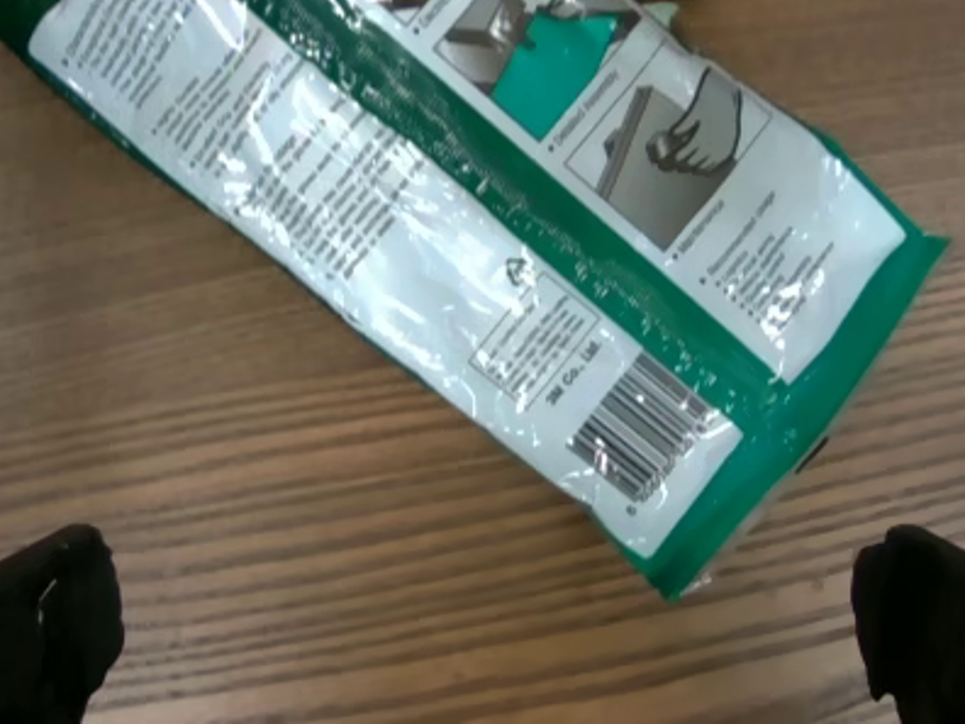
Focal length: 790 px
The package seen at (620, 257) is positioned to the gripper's right.
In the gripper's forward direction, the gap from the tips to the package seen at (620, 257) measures 13.5 cm.
